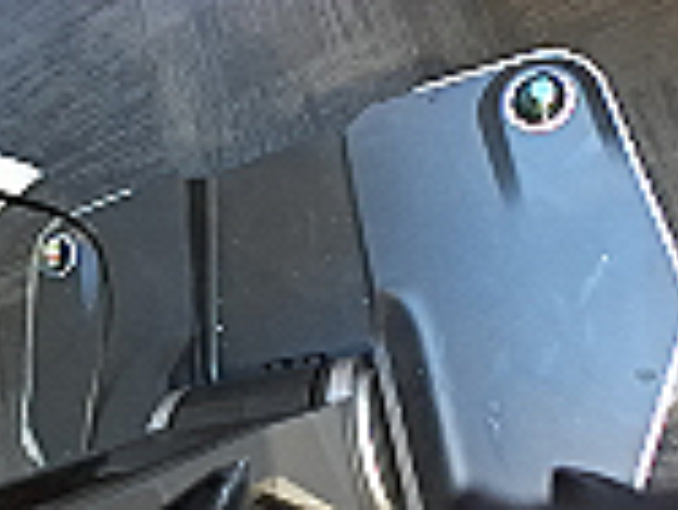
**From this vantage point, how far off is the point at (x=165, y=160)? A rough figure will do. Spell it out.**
Eight hundred sixty millimetres.

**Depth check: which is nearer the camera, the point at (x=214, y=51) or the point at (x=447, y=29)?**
The point at (x=447, y=29).

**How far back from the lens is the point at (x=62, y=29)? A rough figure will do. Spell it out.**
Nine hundred ninety-seven millimetres.

